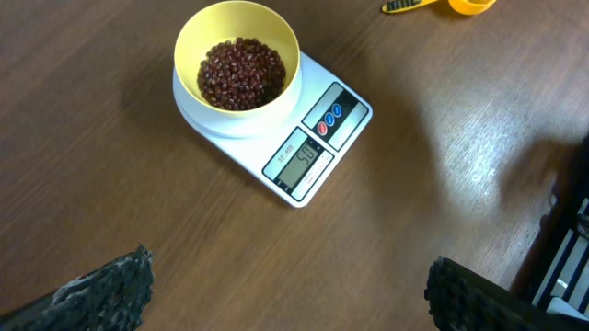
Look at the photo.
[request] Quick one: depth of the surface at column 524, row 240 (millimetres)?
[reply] 357 mm
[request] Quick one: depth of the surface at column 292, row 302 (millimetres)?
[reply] 321 mm
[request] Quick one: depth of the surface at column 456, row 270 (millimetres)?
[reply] 86 mm
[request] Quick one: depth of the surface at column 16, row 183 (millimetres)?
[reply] 326 mm
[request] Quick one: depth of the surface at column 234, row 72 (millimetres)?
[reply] 320 mm
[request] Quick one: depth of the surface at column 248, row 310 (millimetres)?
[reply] 316 mm
